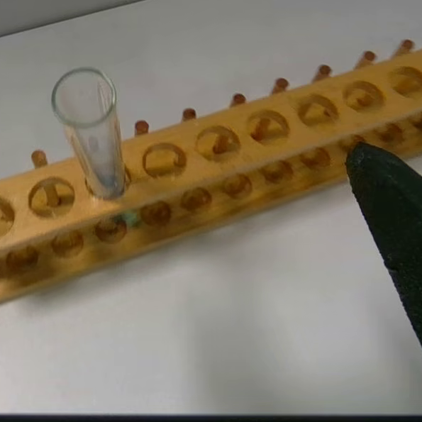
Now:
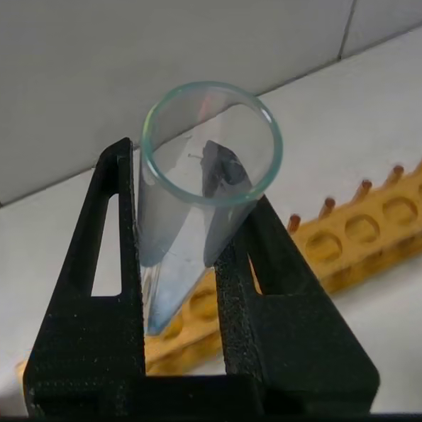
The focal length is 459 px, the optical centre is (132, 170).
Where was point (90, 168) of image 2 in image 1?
[33, 26]
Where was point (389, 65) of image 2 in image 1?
out of view
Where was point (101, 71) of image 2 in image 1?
out of view
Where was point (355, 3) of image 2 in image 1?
out of view
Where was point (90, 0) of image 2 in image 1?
out of view
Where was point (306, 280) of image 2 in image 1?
on the gripper
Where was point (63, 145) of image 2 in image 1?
out of view
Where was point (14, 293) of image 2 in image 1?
out of view
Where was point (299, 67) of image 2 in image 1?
out of view
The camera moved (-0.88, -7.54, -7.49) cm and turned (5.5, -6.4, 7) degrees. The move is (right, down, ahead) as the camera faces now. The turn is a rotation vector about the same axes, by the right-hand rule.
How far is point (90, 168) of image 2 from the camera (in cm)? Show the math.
Match in image 1: (33, 26)
Lens distortion: small
Corrected for the turn = (33, 26) rotated by (-5.5, 6.4, -7) degrees = (74, 85)
Parallax in y = 85 - 168 = -83 px
Pixels from centre = 85 - 170 = -85 px
Depth = (focal length * move down - pixels from centre * move ahead) / parallax = (459 * (-7.54) - (-85) * (-7.49)) / (-83) = (-3460.86 - 636.65) / (-83) = -4097.51 / (-83) = 49.4 cm
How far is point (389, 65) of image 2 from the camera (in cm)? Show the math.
Match in image 1: out of view, so can't triangulate
Estimated depth ~ 49.7 cm
